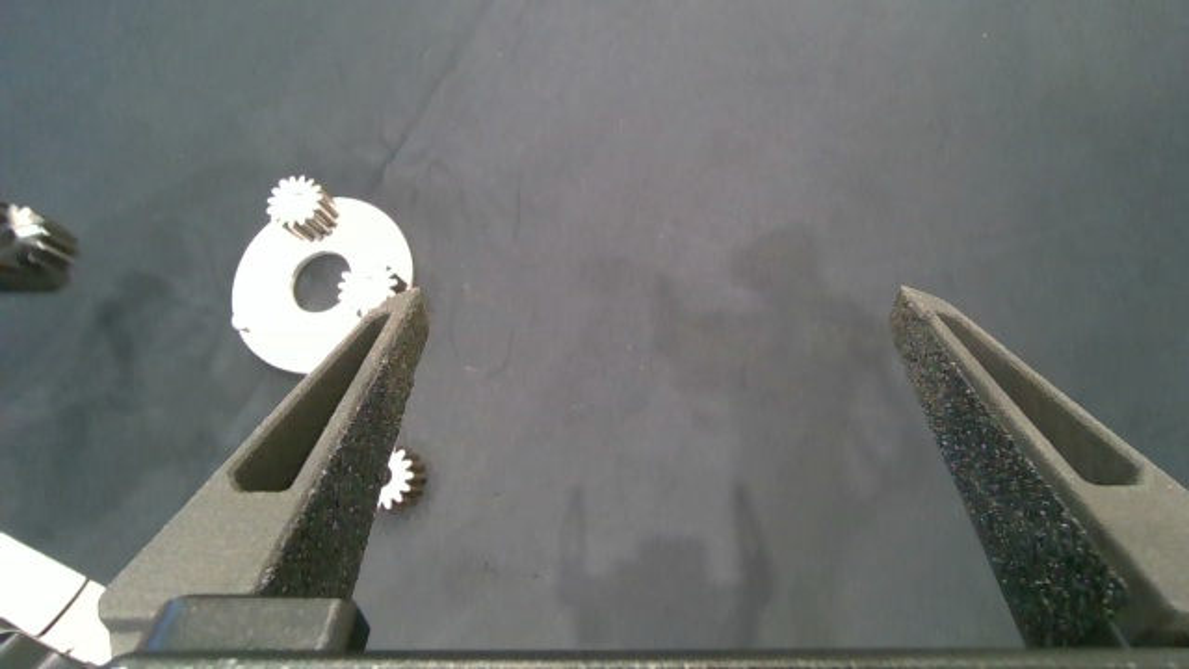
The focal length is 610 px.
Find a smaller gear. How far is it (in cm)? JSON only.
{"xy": [303, 212], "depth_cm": 43.9}
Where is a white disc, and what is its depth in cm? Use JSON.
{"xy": [290, 335], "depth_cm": 44.5}
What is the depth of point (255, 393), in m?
0.441
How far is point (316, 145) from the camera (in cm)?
49.8
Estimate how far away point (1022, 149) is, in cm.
44.1
